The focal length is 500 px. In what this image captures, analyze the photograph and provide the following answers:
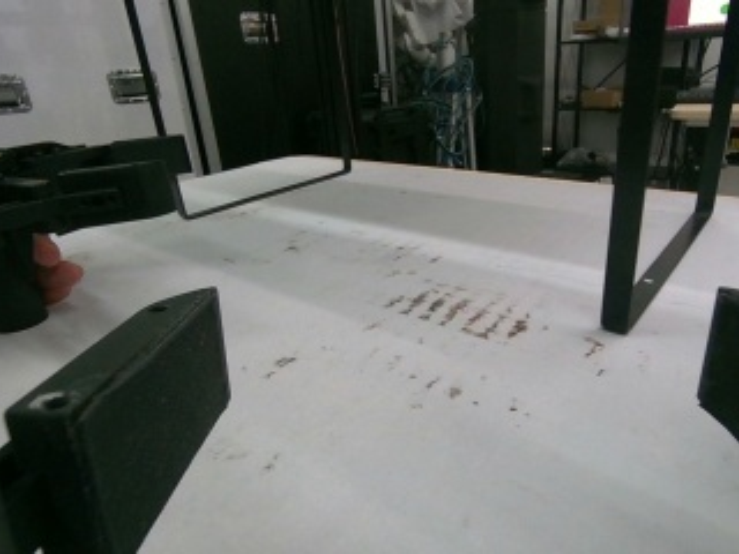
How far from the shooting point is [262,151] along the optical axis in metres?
2.079

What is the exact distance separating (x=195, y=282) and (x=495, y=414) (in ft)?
0.687

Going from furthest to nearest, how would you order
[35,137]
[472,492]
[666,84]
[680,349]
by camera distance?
[666,84] > [35,137] > [680,349] > [472,492]

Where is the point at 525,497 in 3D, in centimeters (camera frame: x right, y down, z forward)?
(4.4, 6.3, 13.9)

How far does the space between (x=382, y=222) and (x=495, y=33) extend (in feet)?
7.366

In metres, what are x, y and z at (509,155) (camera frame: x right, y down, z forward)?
(0.697, -0.603, 2.442)

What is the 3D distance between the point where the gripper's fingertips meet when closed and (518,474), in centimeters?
6.8

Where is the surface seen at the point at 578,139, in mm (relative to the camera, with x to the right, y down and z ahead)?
(1350, -888, 3121)

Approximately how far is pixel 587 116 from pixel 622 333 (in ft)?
10.685

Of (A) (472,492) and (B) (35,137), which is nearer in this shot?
(A) (472,492)

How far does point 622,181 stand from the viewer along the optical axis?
0.600ft

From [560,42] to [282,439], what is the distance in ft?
10.236

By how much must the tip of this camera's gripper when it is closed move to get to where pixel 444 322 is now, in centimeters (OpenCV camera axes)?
(1.7, 1.5, 12.5)

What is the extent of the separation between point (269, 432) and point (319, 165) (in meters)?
0.494

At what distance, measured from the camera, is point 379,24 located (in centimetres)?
239.8

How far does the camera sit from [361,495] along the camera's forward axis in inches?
5.80

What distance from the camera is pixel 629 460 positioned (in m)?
0.146

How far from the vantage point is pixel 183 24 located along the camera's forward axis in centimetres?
181.3

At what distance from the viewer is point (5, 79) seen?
155.9cm

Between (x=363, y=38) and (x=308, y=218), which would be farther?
(x=363, y=38)

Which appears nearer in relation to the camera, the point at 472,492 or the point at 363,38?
the point at 472,492

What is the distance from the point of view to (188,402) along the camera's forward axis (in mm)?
84

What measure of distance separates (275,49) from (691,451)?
6.916 ft

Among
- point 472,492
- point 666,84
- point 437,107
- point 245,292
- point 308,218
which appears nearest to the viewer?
point 472,492

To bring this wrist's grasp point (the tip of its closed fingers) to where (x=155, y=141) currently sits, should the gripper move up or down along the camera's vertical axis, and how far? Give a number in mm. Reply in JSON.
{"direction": "up", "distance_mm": 86}

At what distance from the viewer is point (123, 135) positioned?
178.5 cm

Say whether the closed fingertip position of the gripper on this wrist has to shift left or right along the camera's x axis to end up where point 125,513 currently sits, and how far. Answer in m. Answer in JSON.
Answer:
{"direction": "left", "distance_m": 0.049}
